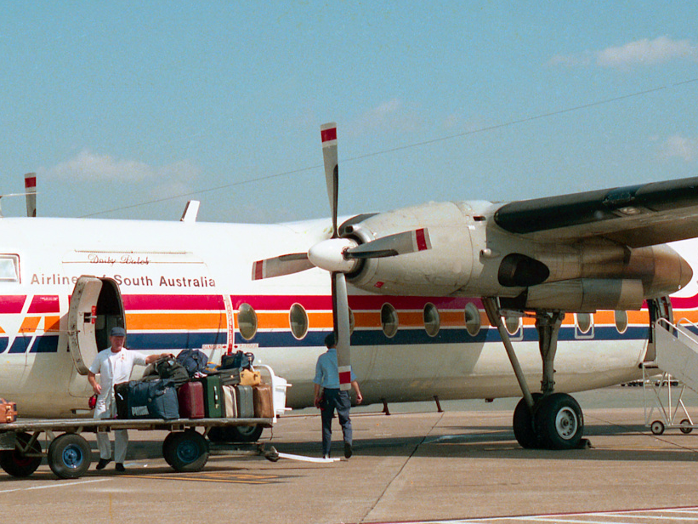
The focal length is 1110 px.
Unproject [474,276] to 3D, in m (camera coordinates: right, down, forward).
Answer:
(1.89, 0.22, 16.67)

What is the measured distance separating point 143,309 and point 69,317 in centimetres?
105

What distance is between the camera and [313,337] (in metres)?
17.9

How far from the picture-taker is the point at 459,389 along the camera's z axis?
19.6m

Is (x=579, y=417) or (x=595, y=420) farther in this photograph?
(x=595, y=420)

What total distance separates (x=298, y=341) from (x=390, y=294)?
1.67m

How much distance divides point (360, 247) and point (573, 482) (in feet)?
15.7

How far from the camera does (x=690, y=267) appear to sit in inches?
773

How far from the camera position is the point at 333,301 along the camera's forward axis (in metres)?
16.5

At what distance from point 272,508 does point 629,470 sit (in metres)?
5.61

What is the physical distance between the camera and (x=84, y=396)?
16196 millimetres

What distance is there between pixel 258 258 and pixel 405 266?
2861 millimetres

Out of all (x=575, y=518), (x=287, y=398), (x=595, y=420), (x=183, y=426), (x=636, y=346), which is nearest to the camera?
(x=575, y=518)

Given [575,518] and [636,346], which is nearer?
[575,518]

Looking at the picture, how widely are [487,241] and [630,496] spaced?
6102 millimetres

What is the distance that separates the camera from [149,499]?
11652mm

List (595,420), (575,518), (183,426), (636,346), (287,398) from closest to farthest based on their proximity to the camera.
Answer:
1. (575,518)
2. (183,426)
3. (287,398)
4. (636,346)
5. (595,420)

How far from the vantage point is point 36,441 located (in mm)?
14443

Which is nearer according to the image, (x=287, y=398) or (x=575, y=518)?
(x=575, y=518)

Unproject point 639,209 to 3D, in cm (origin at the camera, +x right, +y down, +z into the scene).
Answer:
(415, -75, 1581)

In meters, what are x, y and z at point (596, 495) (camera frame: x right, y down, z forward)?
(2.56, 2.41, 11.50)

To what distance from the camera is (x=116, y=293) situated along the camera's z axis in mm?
15908

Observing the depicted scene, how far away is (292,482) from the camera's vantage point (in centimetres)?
1330
